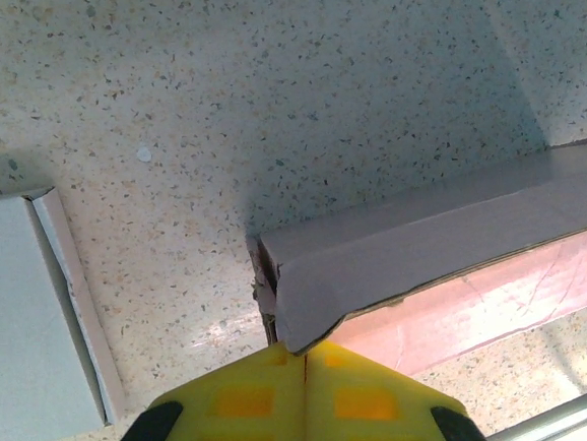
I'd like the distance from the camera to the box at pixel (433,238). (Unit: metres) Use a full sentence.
The camera sees the box at pixel (433,238) at a depth of 0.097 m.
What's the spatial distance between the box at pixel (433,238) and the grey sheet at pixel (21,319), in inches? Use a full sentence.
From the box at pixel (433,238) to the grey sheet at pixel (21,319) it is 7.6 in.
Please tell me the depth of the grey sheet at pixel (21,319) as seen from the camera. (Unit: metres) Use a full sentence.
The z-distance from the camera to the grey sheet at pixel (21,319) is 0.189 m.
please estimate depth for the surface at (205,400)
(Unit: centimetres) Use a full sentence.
In this image, the depth of the surface at (205,400) is roughly 6.5 cm.
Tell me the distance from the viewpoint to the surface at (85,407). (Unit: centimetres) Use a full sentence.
In this image, the depth of the surface at (85,407) is roughly 20.7 cm.
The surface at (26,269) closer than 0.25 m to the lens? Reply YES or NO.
YES
